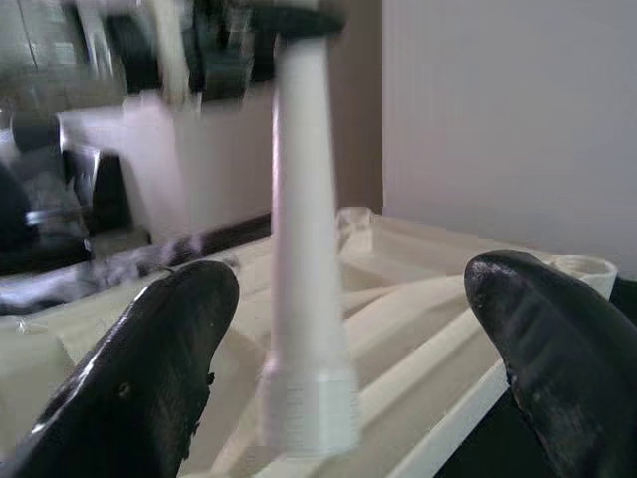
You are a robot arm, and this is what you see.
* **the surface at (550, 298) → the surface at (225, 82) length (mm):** 182
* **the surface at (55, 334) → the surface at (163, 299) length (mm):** 357
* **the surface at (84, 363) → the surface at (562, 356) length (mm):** 78
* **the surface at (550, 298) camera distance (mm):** 72
